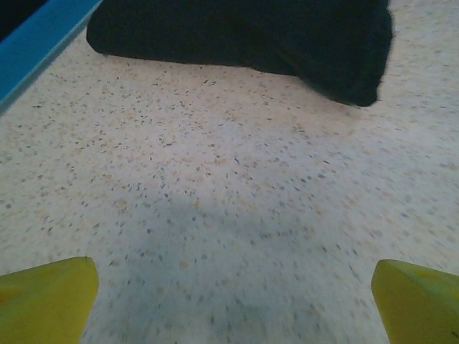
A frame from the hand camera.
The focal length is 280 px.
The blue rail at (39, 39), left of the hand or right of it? left
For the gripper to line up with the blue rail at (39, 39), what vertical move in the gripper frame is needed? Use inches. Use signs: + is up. 2.6
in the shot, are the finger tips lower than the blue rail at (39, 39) yes
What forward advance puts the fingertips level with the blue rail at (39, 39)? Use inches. 8.8
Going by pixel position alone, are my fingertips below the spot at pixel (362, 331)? no
